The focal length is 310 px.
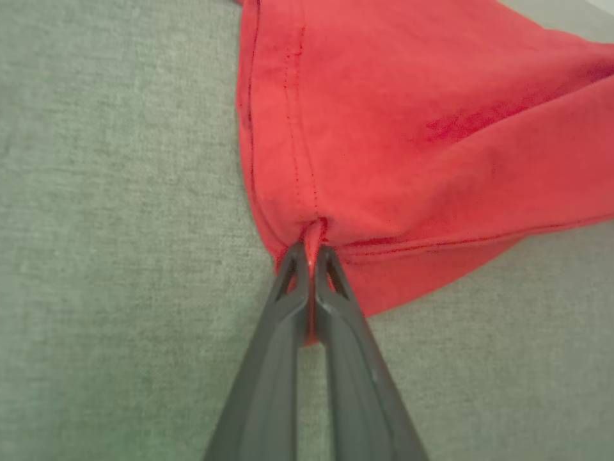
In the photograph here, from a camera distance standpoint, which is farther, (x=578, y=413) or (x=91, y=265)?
(x=578, y=413)

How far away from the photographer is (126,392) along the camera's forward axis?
0.081 meters

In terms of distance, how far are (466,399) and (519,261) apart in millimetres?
65

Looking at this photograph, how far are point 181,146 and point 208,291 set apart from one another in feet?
0.162

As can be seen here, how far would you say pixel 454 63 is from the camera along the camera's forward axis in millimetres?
157

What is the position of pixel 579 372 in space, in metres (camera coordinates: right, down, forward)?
(0.122, 0.063, 0.132)

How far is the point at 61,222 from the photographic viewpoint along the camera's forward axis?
0.284 feet

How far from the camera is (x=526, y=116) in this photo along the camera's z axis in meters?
0.147

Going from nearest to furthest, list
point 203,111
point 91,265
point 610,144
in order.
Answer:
point 91,265
point 203,111
point 610,144

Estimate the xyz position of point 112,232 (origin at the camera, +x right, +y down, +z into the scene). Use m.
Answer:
(-0.057, 0.000, 0.090)

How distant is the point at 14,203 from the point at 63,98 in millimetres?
38

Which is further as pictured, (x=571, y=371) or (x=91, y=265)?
(x=571, y=371)

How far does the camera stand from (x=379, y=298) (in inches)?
4.44

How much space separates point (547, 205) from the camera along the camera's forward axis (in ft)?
0.482

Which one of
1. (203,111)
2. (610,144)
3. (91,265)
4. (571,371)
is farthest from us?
(610,144)

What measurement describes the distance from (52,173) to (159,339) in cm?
5.9

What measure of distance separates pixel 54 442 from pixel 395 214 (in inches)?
4.93

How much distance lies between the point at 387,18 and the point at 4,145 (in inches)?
6.49

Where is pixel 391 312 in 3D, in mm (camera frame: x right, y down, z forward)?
(31, 30, 112)

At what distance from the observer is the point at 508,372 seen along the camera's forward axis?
0.121 metres

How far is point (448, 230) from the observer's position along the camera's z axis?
128 millimetres

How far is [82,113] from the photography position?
98mm

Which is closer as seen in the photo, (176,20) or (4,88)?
(4,88)
